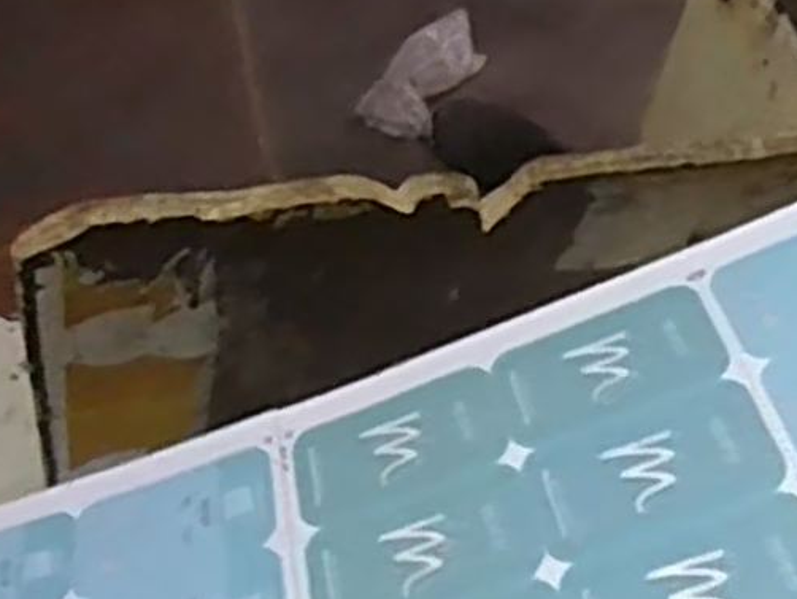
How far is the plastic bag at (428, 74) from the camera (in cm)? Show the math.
Opposite edges: (467, 12), (373, 130)
Physical size ≈ 16.9 cm
Size in pixels = √((467 - 373)² + (130 - 12)²) = 151 px
Focal length ≈ 1240 px
Distance from the camera = focal length × physical size / size in pixels = 1240 × 16.9 / 151 = 138.8 cm
